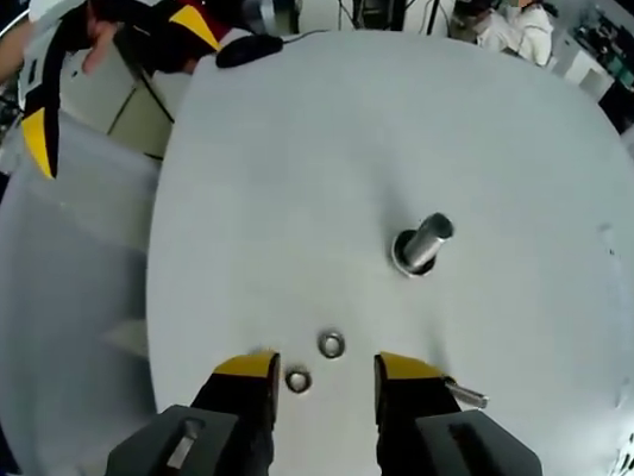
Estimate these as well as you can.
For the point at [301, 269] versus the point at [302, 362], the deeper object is the point at [301, 269].
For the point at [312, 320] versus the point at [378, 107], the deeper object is the point at [378, 107].
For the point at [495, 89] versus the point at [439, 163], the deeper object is the point at [495, 89].
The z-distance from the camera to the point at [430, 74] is 283 millimetres.
